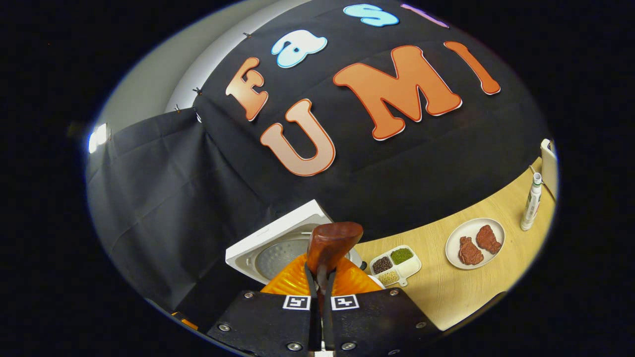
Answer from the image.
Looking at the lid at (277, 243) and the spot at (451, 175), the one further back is the spot at (451, 175).
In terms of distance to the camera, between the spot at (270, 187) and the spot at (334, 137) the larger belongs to the spot at (270, 187).
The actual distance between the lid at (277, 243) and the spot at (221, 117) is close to 0.866 meters.
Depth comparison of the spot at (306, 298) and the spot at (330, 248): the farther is the spot at (330, 248).
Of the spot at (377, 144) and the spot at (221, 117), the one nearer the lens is the spot at (377, 144).
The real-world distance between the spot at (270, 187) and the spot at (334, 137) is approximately 0.453 meters.
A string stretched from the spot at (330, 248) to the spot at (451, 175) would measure 0.602 meters.
